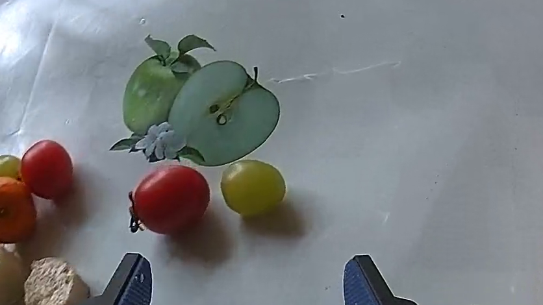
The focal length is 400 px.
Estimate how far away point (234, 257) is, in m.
0.166
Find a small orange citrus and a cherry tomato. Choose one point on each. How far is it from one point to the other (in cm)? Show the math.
Small orange citrus: at (6, 211), depth ~ 18.0 cm
Cherry tomato: at (171, 196), depth ~ 16.4 cm
Gap across the image ~ 9.4 cm
Depth gap = 18.0 - 16.4 = 1.6 cm
Total distance = sqrt(gap across the image**2 + depth gap**2) = sqrt(9.4**2 + 1.6**2) = 9.5 cm
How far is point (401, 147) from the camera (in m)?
0.171
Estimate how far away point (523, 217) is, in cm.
13.8
